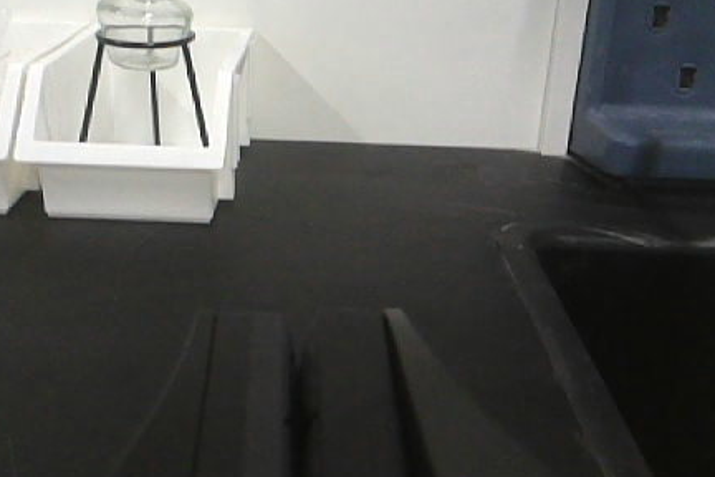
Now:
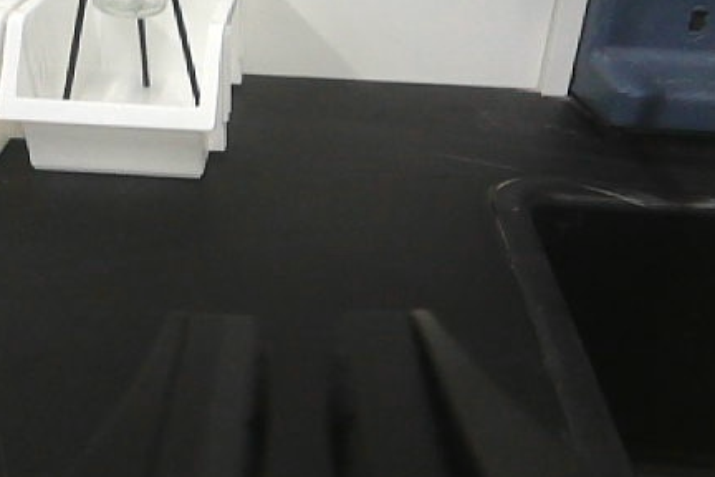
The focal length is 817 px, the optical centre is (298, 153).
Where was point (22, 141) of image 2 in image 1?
[38, 192]
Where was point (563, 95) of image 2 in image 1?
[563, 154]
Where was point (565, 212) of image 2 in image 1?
[569, 252]
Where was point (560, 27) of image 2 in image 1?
[555, 87]
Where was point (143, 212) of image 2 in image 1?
[153, 251]
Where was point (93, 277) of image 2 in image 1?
[104, 305]
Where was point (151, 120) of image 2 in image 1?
[162, 160]
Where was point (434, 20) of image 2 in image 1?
[434, 83]
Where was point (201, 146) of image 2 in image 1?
[210, 192]
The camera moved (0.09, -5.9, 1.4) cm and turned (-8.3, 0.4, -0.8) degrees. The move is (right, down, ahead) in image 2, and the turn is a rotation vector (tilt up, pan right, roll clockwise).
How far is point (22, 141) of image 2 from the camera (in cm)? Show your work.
In image 1: (38, 192)
Lens distortion: small
Without the rotation = (38, 192) rotated by (8.3, -0.4, 0.8) degrees = (31, 70)
Parallax in y = 70 - 141 = -71 px
Pixels from centre = 70 - 153 = -83 px
Depth = (focal length * move down - pixels from centre * move ahead) / parallax = (817 * (-5.9) - (-83) * 1.4) / (-71) = (-4820.3 - (-116.2)) / (-71) = -4704.1 / (-71) = 66.3 cm
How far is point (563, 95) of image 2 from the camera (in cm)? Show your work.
In image 1: (563, 154)
Lens distortion: small
Without the rotation = (563, 154) rotated by (8.3, -0.4, 0.8) degrees = (560, 39)
Parallax in y = 39 - 95 = -56 px
Pixels from centre = 39 - 153 = -114 px
Depth = (focal length * move down - pixels from centre * move ahead) / parallax = (817 * (-5.9) - (-114) * 1.4) / (-56) = (-4820.3 - (-159.6)) / (-56) = -4660.7 / (-56) = 83.2 cm
